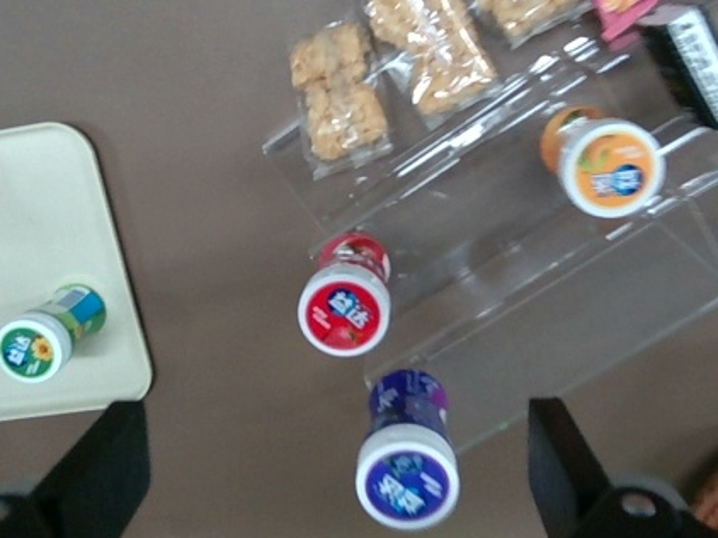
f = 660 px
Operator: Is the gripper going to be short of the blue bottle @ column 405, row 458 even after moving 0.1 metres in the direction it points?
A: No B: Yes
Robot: B: Yes
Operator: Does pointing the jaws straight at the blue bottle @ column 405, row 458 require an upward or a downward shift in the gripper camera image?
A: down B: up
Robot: A: down
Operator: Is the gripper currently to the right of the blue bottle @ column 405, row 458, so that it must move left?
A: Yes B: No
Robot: B: No
